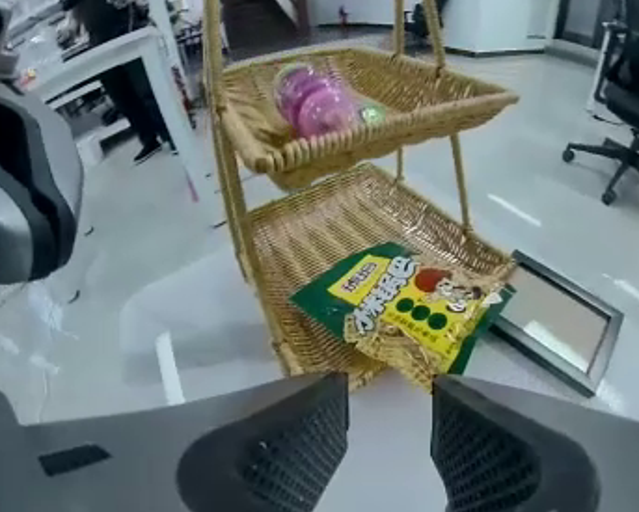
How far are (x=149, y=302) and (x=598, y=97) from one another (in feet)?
5.65

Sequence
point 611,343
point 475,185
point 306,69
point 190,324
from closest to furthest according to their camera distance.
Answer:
point 306,69, point 611,343, point 190,324, point 475,185

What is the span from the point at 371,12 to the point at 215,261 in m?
5.60

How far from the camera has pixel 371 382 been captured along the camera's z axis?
0.810ft

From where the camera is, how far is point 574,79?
2.13 m

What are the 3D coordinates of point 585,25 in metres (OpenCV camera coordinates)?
(4.285, -4.029, 2.510)

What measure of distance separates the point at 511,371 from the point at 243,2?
6389mm

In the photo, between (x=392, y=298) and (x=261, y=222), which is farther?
(x=261, y=222)

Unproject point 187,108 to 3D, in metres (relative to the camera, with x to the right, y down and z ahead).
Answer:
(-1.466, -1.515, 2.780)

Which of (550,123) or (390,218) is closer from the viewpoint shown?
(390,218)

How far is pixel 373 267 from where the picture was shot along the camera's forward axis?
0.27 meters

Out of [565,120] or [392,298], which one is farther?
[565,120]

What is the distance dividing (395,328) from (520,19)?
5.39 metres

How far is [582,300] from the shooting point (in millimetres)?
222

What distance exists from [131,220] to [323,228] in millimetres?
1471

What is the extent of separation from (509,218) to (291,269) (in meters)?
0.95

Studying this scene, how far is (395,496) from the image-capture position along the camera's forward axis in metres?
0.18

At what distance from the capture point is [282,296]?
300mm

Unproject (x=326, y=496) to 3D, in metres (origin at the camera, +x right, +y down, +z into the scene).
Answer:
(-0.004, 0.193, 0.194)

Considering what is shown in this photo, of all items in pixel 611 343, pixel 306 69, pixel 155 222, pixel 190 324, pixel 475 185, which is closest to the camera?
pixel 306 69

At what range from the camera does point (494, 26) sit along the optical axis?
274.7 centimetres

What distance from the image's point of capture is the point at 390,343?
0.20 metres

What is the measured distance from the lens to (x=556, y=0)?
2.69 metres
